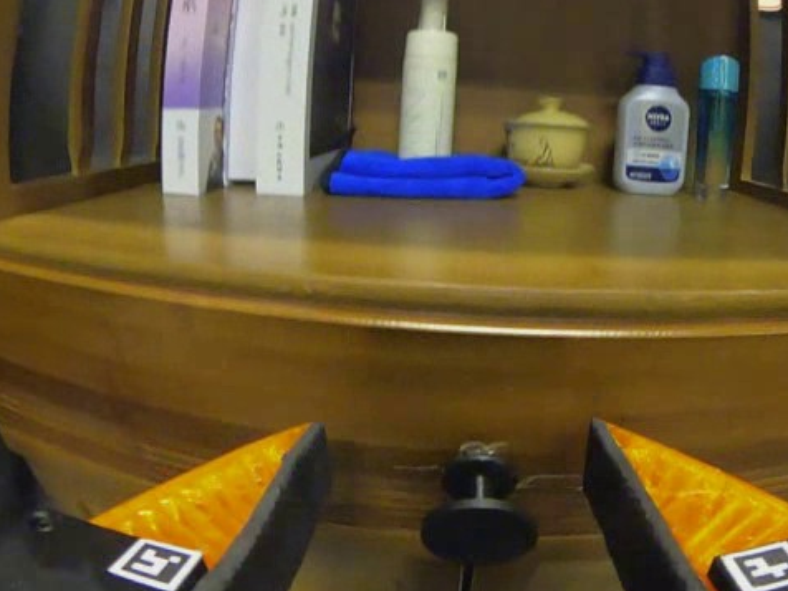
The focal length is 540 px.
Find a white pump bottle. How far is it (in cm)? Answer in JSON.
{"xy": [429, 70], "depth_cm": 40.8}
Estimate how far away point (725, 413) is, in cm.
16.8
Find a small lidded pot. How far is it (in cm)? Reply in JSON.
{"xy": [548, 141], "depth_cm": 42.6}
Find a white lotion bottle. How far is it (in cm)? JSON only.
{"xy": [653, 131], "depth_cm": 42.8}
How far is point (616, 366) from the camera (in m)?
0.17
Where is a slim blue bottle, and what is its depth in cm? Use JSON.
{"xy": [717, 118], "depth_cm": 42.6}
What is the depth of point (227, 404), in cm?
16.9
